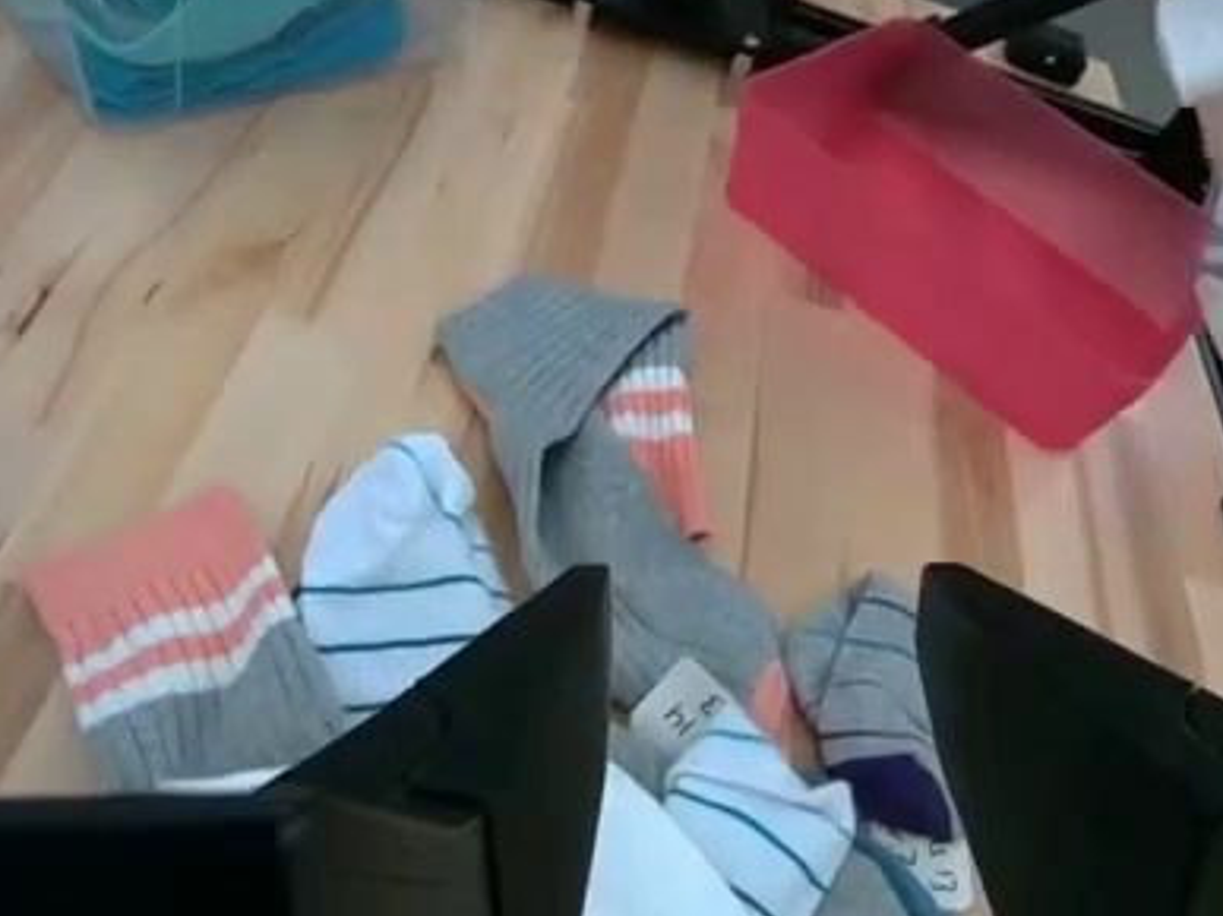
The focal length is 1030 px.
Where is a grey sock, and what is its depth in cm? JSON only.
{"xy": [541, 342], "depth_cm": 44.0}
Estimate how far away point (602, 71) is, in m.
0.616
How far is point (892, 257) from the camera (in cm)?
51.4
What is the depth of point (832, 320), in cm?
53.3
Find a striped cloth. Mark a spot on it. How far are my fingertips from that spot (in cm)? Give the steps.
Where the fingertips would meet: at (781, 612), depth ≈ 11.0 cm
Striped cloth: at (402, 582), depth ≈ 34.9 cm
Ahead = object depth − fingertip depth = 34.9 − 11.0 = 23.9 cm
Right of the fingertips ≈ -10.7 cm
Down from the fingertips ≈ 3.2 cm
Total distance = √(ahead² + right² + down²) = √(23.9² + (-10.7)² + 3.2²) = 26.4 cm
